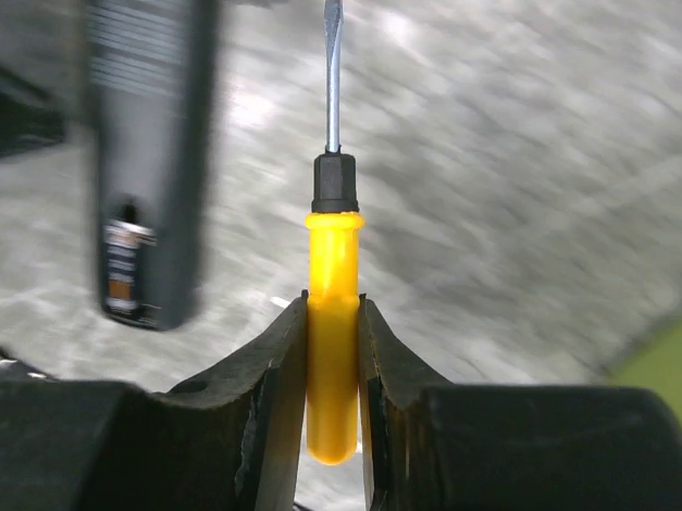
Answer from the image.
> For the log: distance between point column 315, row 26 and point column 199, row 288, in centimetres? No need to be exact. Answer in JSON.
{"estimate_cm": 13}
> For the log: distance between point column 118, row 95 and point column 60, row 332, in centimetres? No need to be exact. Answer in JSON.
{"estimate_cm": 15}
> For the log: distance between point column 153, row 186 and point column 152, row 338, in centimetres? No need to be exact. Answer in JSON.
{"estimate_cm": 10}
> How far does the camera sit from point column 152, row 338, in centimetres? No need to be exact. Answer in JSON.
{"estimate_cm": 23}
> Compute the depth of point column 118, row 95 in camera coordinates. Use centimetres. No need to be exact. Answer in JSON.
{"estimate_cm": 16}
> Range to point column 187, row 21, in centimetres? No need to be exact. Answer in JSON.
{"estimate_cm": 14}
